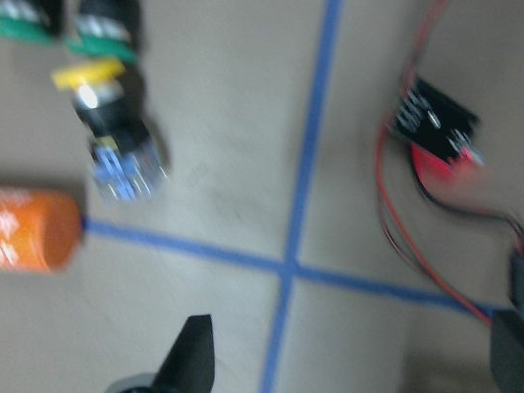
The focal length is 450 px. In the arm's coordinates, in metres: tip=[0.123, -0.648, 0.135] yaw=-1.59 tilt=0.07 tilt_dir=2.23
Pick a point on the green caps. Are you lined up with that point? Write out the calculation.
Green caps: pixel (94, 40)
Going straight down, the gripper lands at: (342, 209)
Offset right in the picture ≈ -0.155 m
Offset up in the picture ≈ 0.113 m
Picture right, in the arm's axes = (cos(yaw), sin(yaw)) = (cos(-1.59), sin(-1.59)) = (-0.019, -1.000)
Picture up, in the arm's axes = (-sin(yaw), cos(yaw)) = (1.000, -0.019)
Move = offset right · picture right + offset up · picture up = -0.155 · (-0.019, -1.000) + 0.113 · (1.000, -0.019) = (0.116, 0.153) m
Goal = tip + move = (0.123, -0.648) + (0.116, 0.153) = (0.239, -0.495) m
Length of the move = √(0.116² + 0.153²) = 0.192 m
Lined up (within 0.02 m)? 0.192 ≥ 0.02, so no
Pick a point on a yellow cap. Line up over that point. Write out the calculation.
Yellow cap: pixel (88, 77)
Going straight down, the gripper lands at: (342, 209)
Offset right in the picture ≈ -0.157 m
Offset up in the picture ≈ 0.091 m
Picture right, in the arm's axes = (cos(yaw), sin(yaw)) = (cos(-1.59), sin(-1.59)) = (-0.019, -1.000)
Picture up, in the arm's axes = (-sin(yaw), cos(yaw)) = (1.000, -0.019)
Move = offset right · picture right + offset up · picture up = -0.157 · (-0.019, -1.000) + 0.091 · (1.000, -0.019) = (0.094, 0.155) m
Goal = tip + move = (0.123, -0.648) + (0.094, 0.155) = (0.217, -0.493) m
Length of the move = √(0.094² + 0.155²) = 0.181 m
Already lined up (within 0.02 m)? 0.181 ≥ 0.02, so no
